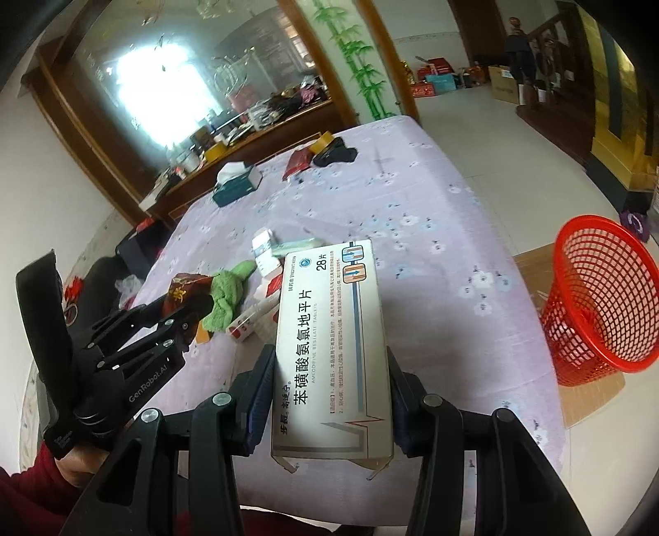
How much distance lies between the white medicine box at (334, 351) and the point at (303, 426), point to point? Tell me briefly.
I'd say 0.033 m.

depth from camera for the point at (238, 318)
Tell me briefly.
0.340 m.

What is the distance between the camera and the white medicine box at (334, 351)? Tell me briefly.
I'd estimate 0.100 m.

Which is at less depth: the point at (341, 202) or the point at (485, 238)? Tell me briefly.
Should be the point at (485, 238).

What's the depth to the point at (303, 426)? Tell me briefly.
Close to 0.085 m.

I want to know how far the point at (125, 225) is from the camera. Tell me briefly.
About 1.417 m.

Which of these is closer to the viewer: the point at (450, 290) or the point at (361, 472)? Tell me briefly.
The point at (361, 472) is closer to the camera.

